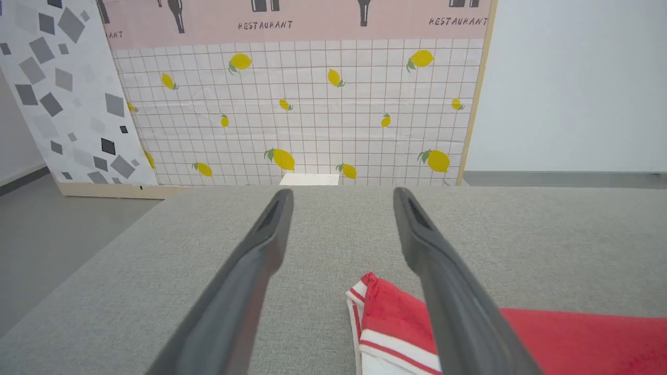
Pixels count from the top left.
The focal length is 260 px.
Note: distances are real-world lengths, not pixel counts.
| spatial distance point (459, 278) to point (312, 285) | 22.7 cm |
| point (312, 285) distance from viewpoint | 26.8 cm |
| estimated 3D distance, point (598, 251) to point (113, 120) | 141.4 cm |
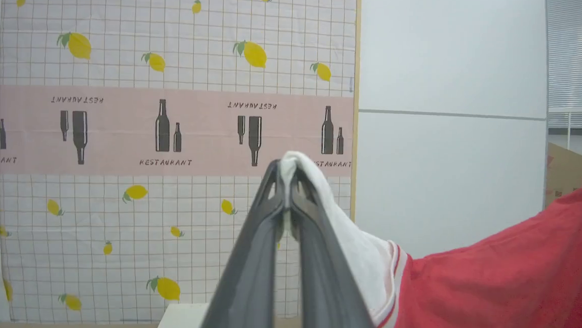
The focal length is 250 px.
| spatial distance point (484, 63) to point (216, 277) | 147.4 cm |
| point (216, 277) distance from viewpoint | 90.6 cm |
| estimated 3D distance, point (445, 185) to point (80, 290) | 159.5 cm |
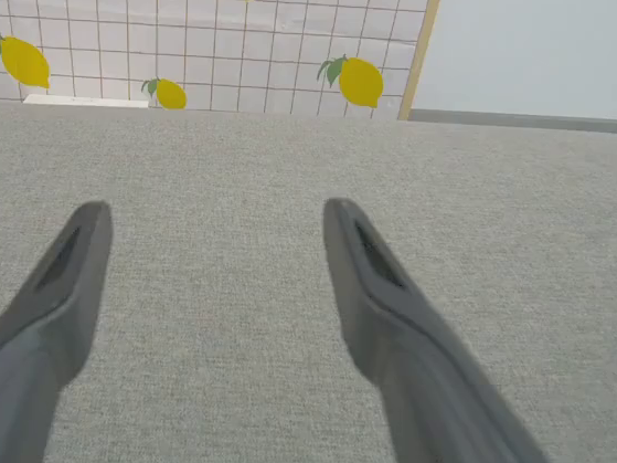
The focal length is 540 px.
| spatial distance point (276, 388) to point (437, 96) | 108.9 cm |
| point (437, 96) distance from viewpoint | 121.1 cm |
| estimated 3D distance, point (370, 444) to point (28, 161) | 26.0 cm |
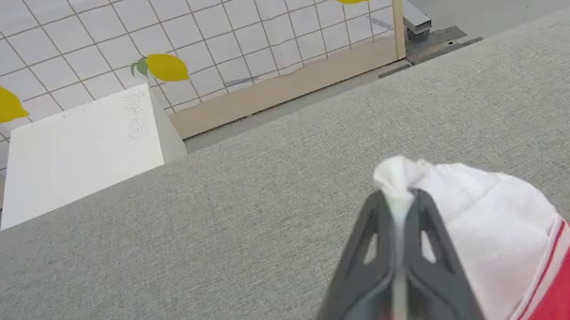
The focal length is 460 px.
| spatial distance point (271, 194) to point (56, 139) | 59.5 cm |
| point (424, 127) distance from viewpoint | 30.6 cm |
| estimated 3D distance, point (193, 115) to point (410, 210) | 83.3 cm |
